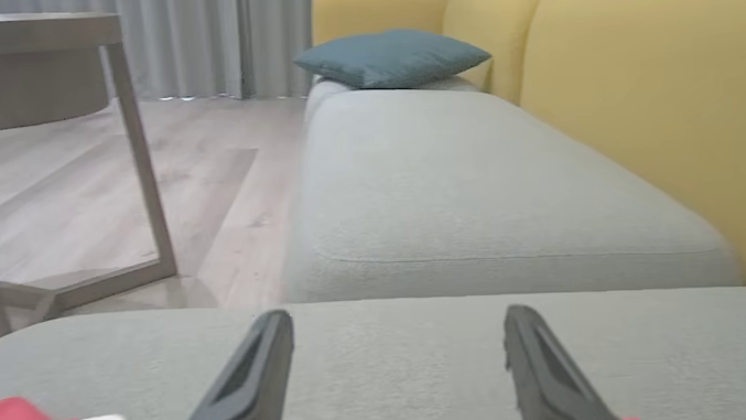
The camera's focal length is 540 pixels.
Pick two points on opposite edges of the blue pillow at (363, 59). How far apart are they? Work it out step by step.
True size ≈ 64.3 cm
Endpoints: (294, 61), (489, 57)
Size in pixels = √((489 − 294)² + (61 − 57)²) = 195 px
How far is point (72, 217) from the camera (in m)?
1.58
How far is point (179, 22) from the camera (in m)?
3.33
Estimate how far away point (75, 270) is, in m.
1.28
